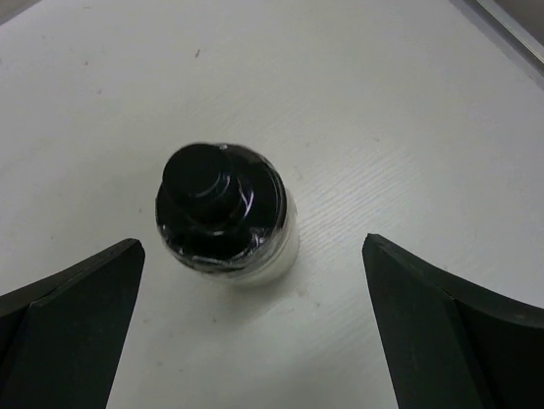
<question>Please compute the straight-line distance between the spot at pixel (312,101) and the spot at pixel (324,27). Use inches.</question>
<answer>2.7 inches</answer>
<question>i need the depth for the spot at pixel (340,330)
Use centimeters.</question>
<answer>25.1 centimeters</answer>
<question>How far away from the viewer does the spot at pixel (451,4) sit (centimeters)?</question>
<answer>30.6 centimeters</answer>
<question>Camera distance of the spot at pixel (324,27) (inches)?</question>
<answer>12.1 inches</answer>
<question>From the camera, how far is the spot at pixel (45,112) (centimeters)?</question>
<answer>30.9 centimeters</answer>
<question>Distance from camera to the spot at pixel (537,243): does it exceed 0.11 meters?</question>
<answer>Yes</answer>
